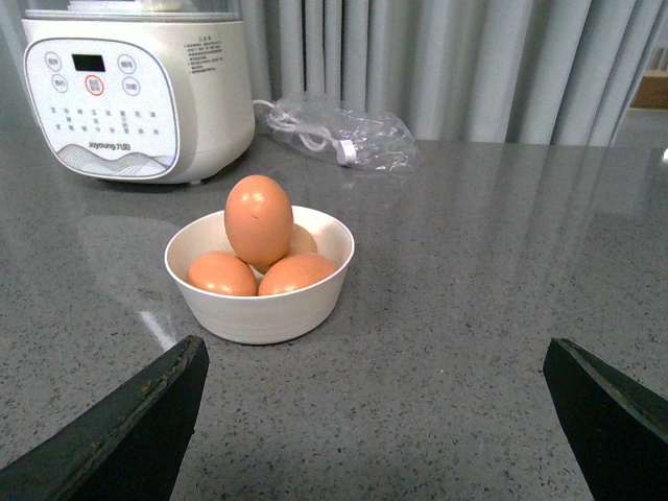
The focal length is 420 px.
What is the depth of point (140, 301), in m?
0.291
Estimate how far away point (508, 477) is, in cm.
18.5
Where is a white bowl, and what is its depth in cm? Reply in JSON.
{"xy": [261, 313], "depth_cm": 22.6}
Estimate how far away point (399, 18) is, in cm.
59.6
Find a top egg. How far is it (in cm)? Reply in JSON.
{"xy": [259, 219], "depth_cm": 24.3}
